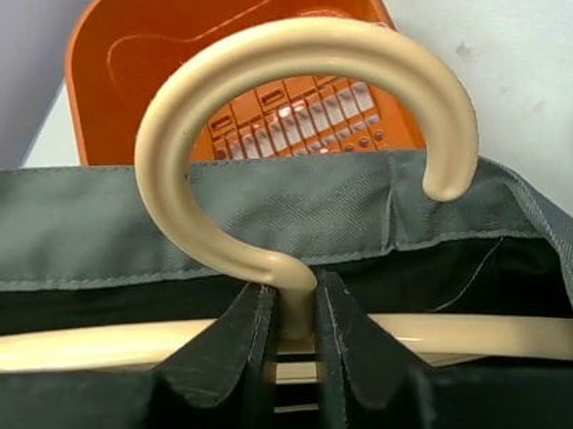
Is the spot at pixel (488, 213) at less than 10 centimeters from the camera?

No

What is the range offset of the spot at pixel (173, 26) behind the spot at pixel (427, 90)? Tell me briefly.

Around 45.2 centimeters deeper.

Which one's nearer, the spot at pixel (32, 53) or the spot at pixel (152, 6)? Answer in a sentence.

The spot at pixel (152, 6) is nearer the lens.

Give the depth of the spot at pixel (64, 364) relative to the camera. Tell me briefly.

Maybe 15.2 centimeters.

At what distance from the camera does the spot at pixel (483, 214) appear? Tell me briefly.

Maybe 16.5 centimeters.

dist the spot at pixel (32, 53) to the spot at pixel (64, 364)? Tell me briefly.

About 68.6 centimeters, straight-line.

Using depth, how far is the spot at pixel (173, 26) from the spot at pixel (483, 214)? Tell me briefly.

Around 46.8 centimeters, point to point.

